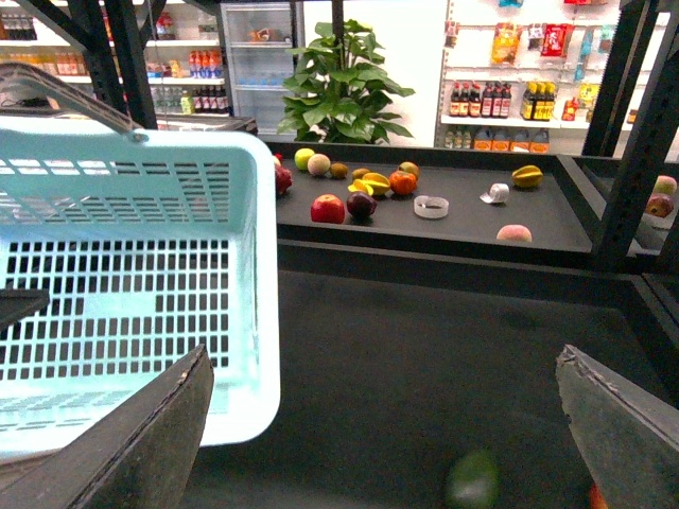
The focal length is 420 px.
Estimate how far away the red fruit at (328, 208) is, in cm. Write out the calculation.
True size ≈ 8.9 cm
Edge pixels: (311, 208), (344, 208)
Size in pixels = 344 − 311 = 33 px
Depth = focal length × true size ÷ size in pixels = 420 × 8.9 ÷ 33 = 113.3 cm
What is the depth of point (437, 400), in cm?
63.6
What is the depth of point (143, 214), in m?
0.46
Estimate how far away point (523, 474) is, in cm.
53.1
